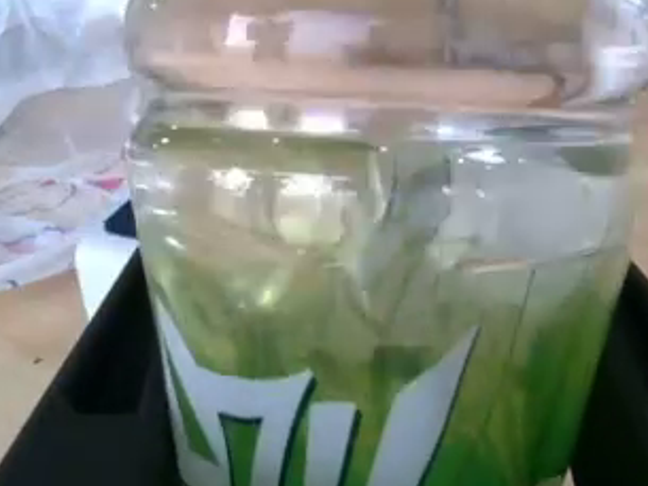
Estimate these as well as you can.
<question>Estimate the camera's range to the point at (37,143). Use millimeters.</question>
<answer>Approximately 571mm</answer>
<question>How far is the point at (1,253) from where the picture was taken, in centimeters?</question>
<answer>Approximately 42.0cm</answer>
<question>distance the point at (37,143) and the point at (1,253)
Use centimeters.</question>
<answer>Approximately 18.0cm</answer>
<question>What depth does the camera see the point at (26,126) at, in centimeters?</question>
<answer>Approximately 58.1cm</answer>
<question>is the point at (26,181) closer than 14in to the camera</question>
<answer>Nope</answer>
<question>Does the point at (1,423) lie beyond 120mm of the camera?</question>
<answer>Yep</answer>
